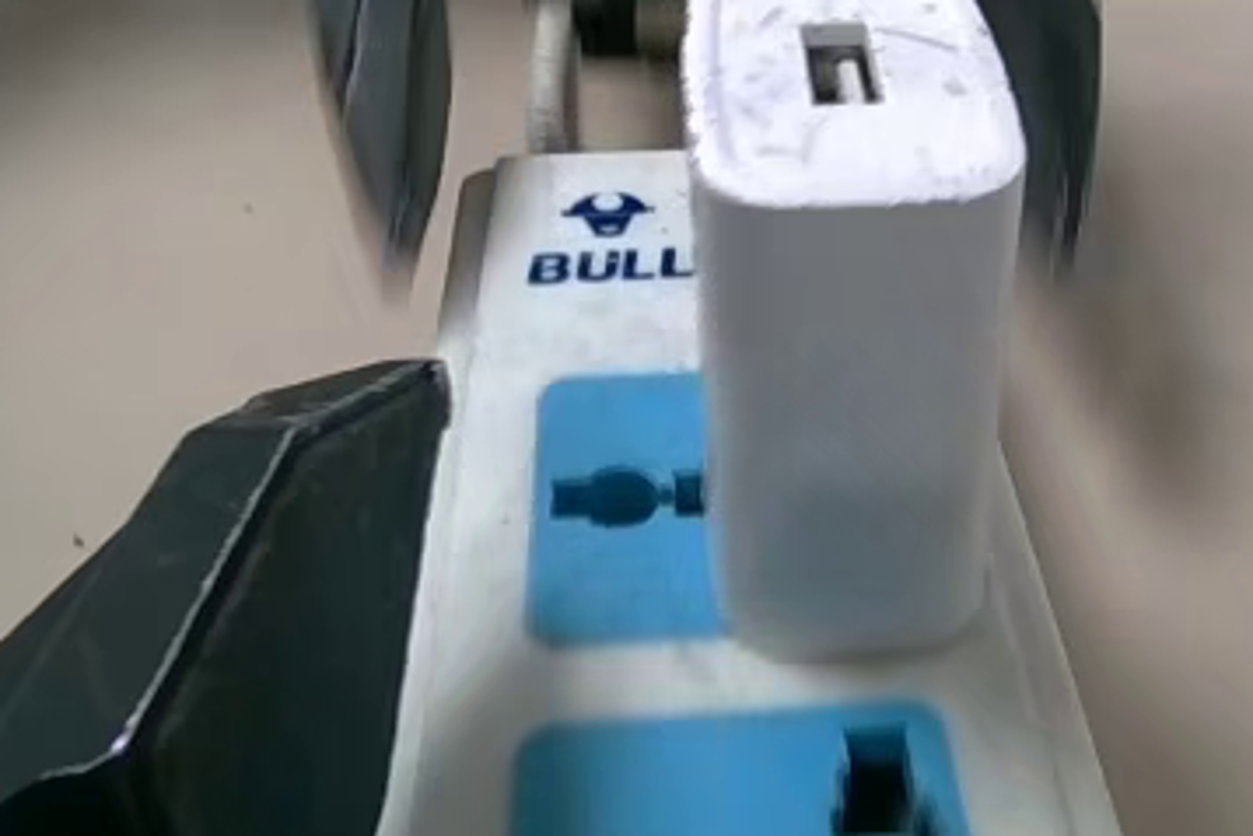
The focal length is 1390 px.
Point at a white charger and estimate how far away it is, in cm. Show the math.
Pixel: (855, 131)
Edge pixels: (703, 310), (1010, 292)
Apparent size = √((1010 - 703)² + (310 - 292)²) = 308 px
Physical size ≈ 2.0 cm
Depth = focal length × physical size / apparent size = 1390 × 2.0 / 308 = 9.0 cm
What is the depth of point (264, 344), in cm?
18.2
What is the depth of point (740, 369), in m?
0.089
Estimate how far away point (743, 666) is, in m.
0.101
